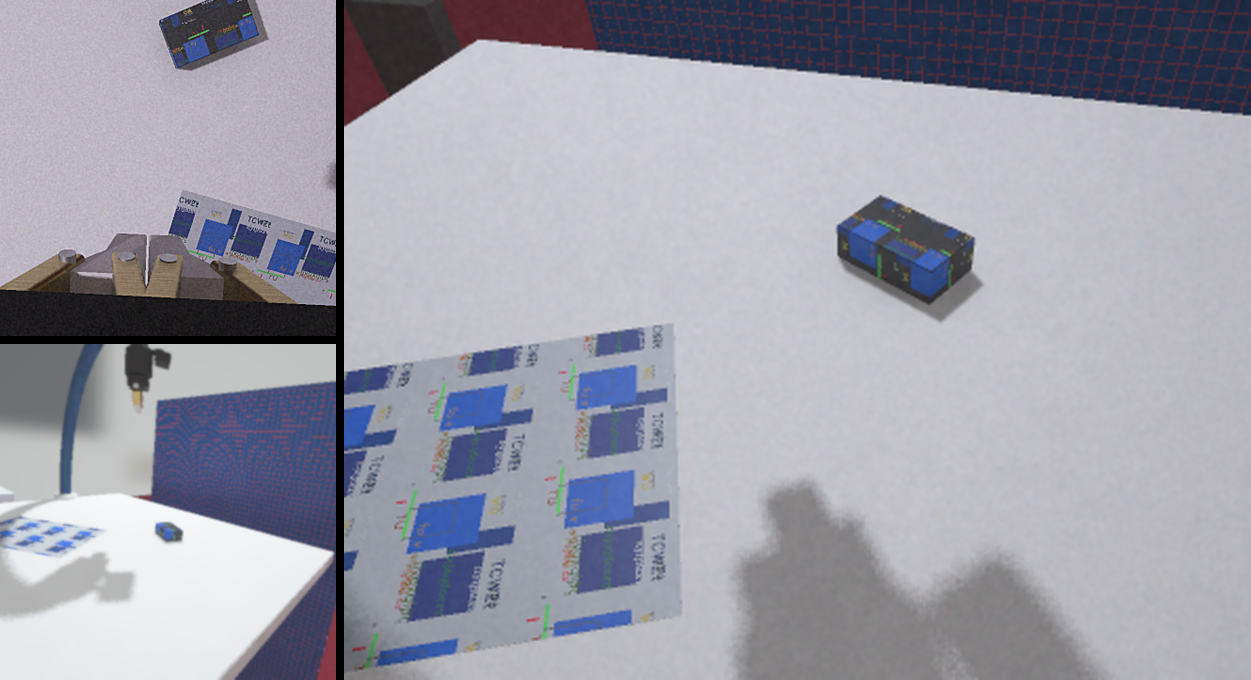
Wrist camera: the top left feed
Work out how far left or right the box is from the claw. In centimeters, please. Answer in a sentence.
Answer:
The lateral offset of the box from the gripper fingertips is 5.3 centimetres right.
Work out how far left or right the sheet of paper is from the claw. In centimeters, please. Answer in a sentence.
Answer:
The lateral offset of the sheet of paper from the gripper fingertips is 13.1 centimetres right.
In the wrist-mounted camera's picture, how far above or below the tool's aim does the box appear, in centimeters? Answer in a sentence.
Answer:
In the end effector frame, the vertical misalignment between the approach axis and the box is 9.9 centimetres up.
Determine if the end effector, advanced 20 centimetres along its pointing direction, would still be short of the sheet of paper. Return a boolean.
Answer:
true
